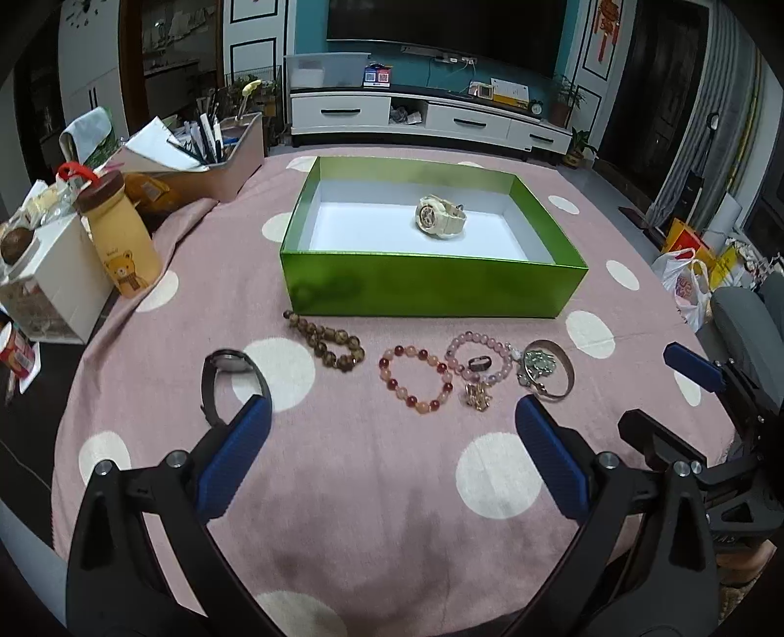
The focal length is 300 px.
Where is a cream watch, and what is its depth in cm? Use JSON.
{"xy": [439, 217], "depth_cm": 33.8}
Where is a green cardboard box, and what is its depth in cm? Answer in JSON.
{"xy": [355, 253], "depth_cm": 21.8}
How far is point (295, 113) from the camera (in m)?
1.450
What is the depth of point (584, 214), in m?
0.491
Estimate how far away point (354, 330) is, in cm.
26.3
